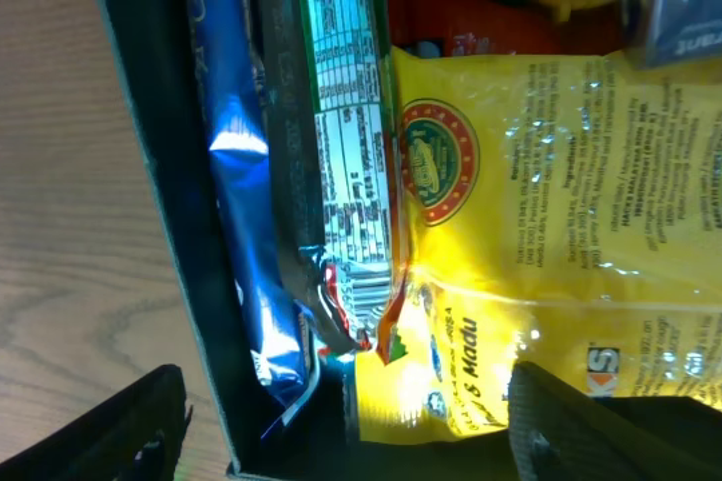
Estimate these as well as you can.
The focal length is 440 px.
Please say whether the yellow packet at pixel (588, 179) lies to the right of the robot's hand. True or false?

True

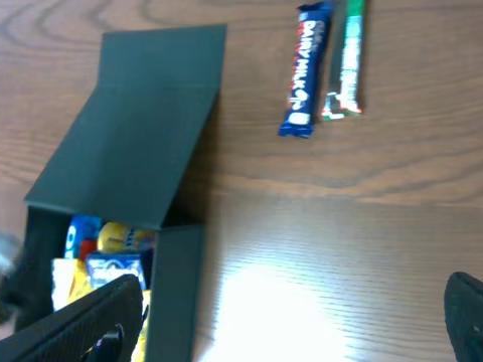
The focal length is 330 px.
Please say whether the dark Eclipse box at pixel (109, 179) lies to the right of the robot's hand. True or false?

False

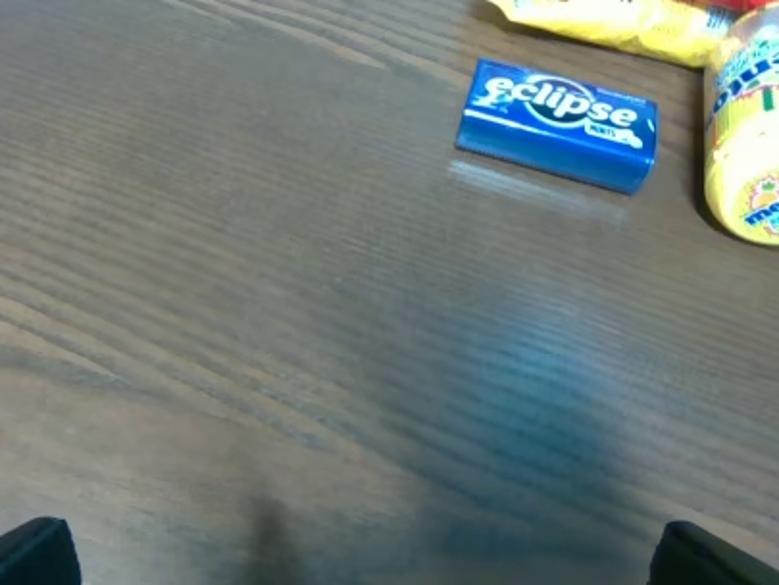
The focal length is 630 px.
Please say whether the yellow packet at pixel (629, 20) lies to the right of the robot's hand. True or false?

True

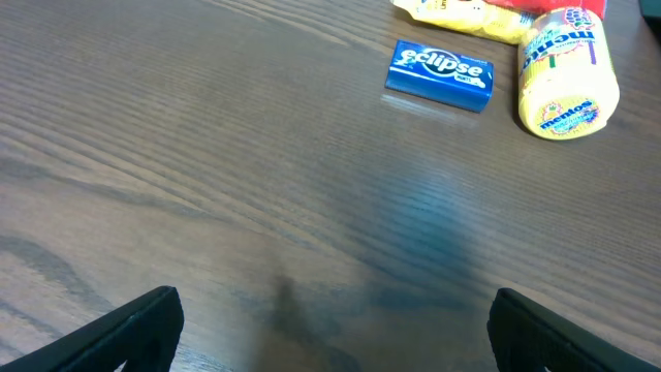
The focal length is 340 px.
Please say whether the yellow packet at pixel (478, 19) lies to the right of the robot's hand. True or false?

True

